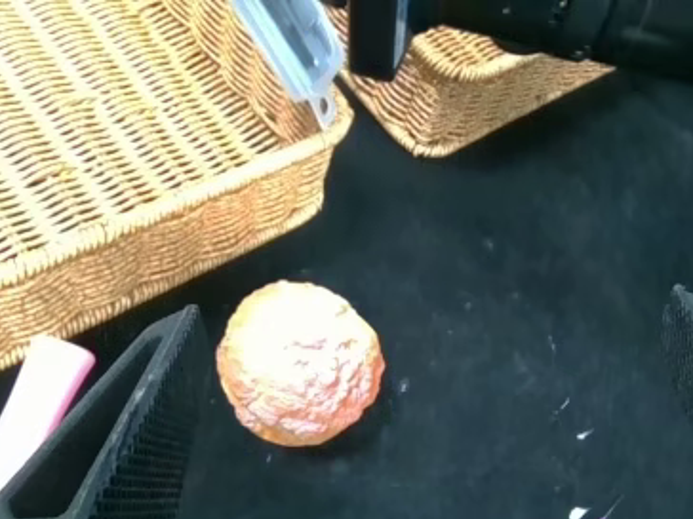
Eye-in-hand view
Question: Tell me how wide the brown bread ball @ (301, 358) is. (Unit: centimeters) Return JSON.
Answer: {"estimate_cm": 7.1}

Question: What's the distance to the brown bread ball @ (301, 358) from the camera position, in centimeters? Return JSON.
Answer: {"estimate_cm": 25.5}

